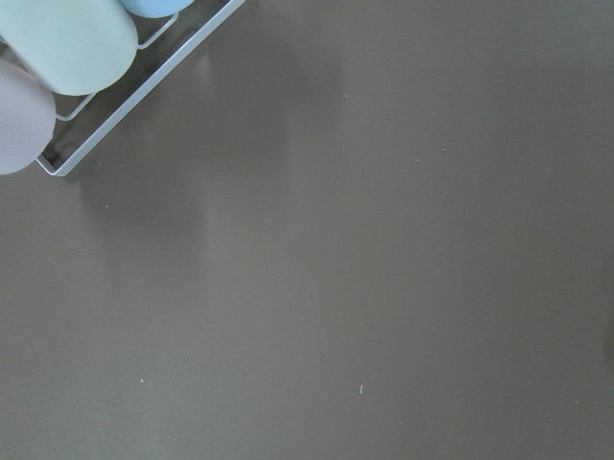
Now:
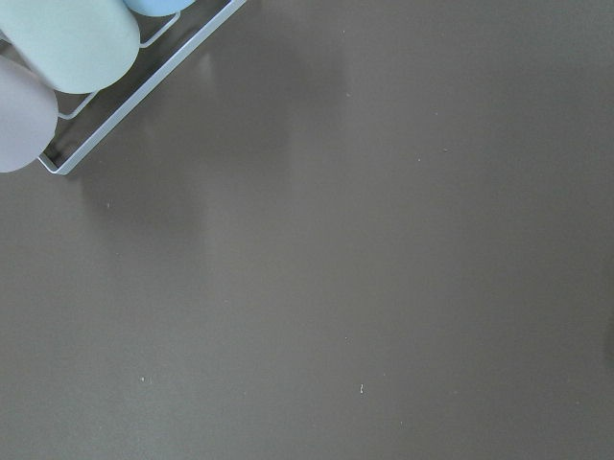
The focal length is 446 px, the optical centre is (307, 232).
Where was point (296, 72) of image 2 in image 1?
[295, 72]
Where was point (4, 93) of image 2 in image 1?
[1, 95]
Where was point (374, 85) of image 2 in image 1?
[373, 86]
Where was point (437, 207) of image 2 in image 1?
[436, 207]
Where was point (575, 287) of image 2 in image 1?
[574, 287]
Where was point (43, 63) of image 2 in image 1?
[41, 65]
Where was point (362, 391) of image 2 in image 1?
[361, 391]
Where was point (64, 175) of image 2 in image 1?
[63, 177]
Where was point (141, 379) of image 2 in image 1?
[140, 380]
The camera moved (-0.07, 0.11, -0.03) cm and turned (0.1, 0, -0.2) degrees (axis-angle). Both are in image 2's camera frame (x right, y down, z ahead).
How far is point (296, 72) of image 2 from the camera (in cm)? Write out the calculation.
In image 1: (295, 72)
Lens distortion: small
With the camera's turn undone = (295, 72) rotated by (-0.1, 0, 0.2) degrees = (296, 73)
Disparity in y = 73 - 72 = 1 px, too small to triangulate
Depth: about 37.0 cm
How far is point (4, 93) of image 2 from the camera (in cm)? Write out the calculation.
In image 1: (1, 95)
Lens distortion: small
With the camera's turn undone = (1, 95) rotated by (-0.1, 0, 0.2) degrees = (2, 95)
Disparity in x = 2 - 4 = -2 px, too small to triangulate
Depth: about 26.5 cm
